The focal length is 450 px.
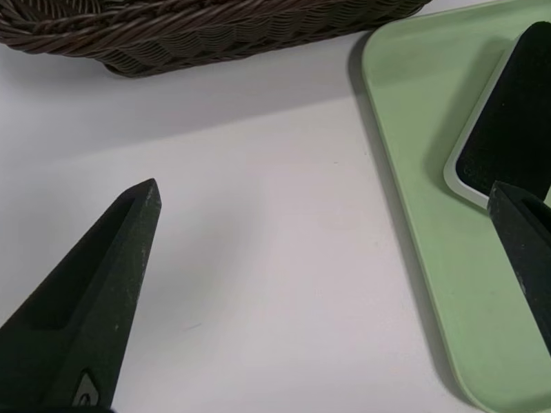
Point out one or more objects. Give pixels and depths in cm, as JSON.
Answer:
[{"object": "black-topped white block", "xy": [528, 112], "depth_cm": 27.2}]

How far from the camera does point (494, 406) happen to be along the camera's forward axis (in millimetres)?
259

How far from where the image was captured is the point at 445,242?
0.284 meters

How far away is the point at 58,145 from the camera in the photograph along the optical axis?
31.3 centimetres

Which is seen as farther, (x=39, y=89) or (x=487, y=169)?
(x=39, y=89)

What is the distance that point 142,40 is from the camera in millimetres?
224

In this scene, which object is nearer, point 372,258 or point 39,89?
point 372,258

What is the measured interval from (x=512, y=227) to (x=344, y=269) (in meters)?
0.179

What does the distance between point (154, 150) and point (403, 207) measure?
0.173m

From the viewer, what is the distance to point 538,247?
96mm

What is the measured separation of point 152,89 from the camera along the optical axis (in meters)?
0.322

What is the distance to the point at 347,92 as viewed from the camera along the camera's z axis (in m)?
0.316

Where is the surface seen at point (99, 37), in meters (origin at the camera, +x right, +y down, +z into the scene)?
(-0.086, -0.083, 0.220)

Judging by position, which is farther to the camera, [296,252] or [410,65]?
[410,65]

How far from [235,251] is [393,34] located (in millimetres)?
191

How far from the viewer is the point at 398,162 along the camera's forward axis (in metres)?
0.298

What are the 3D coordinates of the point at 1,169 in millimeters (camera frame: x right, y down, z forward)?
(-188, -26, 310)

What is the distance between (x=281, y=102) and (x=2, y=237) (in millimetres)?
209
